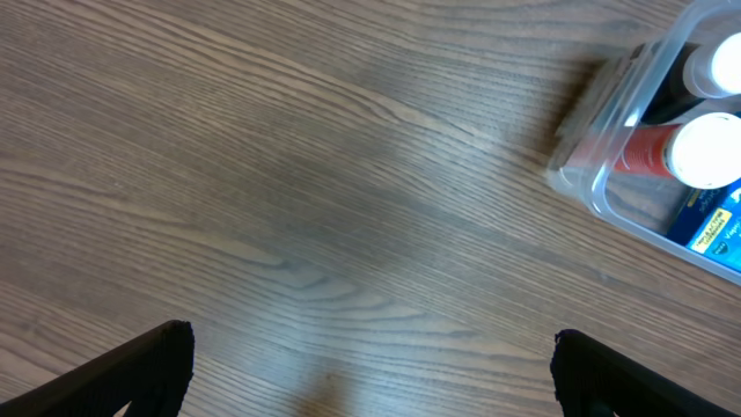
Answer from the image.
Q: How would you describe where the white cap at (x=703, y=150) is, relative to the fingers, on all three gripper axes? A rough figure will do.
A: right by 0.15 m, up by 0.02 m, forward by 0.10 m
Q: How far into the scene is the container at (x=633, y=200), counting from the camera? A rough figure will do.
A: ~0.31 m
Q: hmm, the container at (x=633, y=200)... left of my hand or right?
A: right
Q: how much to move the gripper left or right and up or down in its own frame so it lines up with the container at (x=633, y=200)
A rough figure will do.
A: right by 0.22 m, down by 0.06 m
